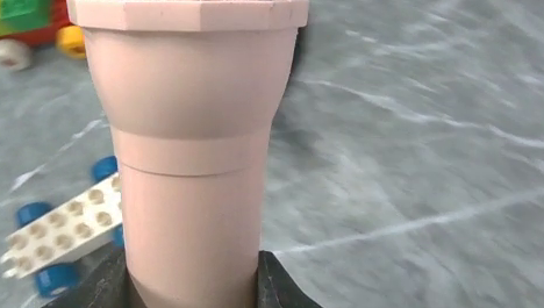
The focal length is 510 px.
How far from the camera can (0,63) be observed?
0.40 meters

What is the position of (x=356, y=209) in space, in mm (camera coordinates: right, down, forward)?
(47, 32, 295)

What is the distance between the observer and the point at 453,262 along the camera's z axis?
275mm

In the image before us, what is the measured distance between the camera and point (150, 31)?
8.8cm

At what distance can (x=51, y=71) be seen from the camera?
38.3 centimetres

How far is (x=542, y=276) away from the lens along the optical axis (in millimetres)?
264

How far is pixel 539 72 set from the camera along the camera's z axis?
0.29 metres

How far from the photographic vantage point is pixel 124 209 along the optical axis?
11.2 centimetres

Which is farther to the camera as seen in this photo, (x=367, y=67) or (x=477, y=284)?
(x=367, y=67)

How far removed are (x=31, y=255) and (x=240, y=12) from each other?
278 mm

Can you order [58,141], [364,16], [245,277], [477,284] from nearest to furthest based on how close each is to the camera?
[245,277]
[477,284]
[364,16]
[58,141]

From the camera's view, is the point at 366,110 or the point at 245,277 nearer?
the point at 245,277

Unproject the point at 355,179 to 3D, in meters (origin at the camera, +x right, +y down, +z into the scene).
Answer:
(0.047, 0.015, 0.301)

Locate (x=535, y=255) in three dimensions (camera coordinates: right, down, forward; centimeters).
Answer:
(13.2, 5.2, 26.7)

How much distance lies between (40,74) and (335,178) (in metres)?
0.25

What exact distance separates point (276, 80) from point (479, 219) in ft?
0.70

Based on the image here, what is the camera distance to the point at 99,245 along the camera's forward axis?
12.36 inches

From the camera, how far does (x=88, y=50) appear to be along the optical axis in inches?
3.86

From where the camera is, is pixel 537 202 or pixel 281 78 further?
pixel 537 202

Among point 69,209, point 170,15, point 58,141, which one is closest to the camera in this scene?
point 170,15

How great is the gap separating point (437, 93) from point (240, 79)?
0.23 m

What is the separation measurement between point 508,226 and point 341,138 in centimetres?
10.1

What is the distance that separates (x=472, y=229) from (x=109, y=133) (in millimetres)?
241
